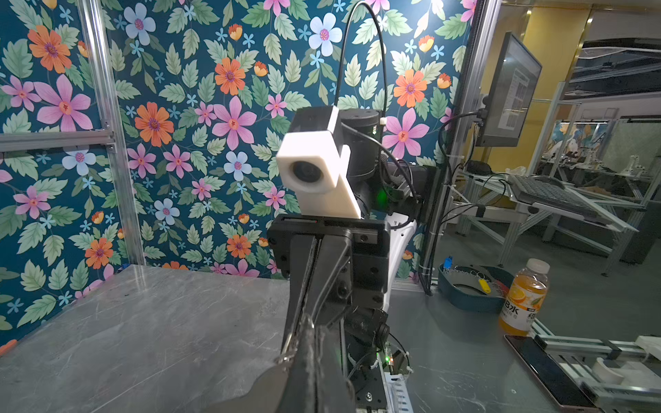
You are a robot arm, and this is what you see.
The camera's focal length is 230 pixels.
- Estimate the distance from the camera to the point at (161,237).
- 82.1 centimeters
- distance camera the point at (198,285)
- 71.6 centimeters
- which one is more distant the point at (149,127) or the point at (109,343)
- The point at (149,127)
- Give me the depth of the point at (180,30).
- 62.0 centimeters
- How far is the point at (86,206) from me, looking through this camera?
- 65.8 centimeters
- Range to the point at (415,154)?
- 69.2 centimeters
- Any idea how far the point at (161,237) is from the point at (415,154)?
- 89.1 centimeters
- need distance the point at (109,343) to the point at (149,127)
- 55.2 centimeters
